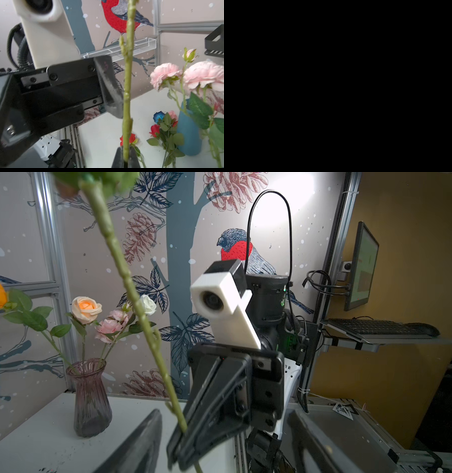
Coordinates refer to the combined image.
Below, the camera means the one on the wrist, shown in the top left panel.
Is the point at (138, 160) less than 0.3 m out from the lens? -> No.
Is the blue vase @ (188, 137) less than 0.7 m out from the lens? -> Yes.
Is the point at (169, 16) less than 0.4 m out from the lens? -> No.
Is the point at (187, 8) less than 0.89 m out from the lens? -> Yes.
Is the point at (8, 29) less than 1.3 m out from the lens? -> Yes.
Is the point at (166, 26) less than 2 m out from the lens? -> Yes.
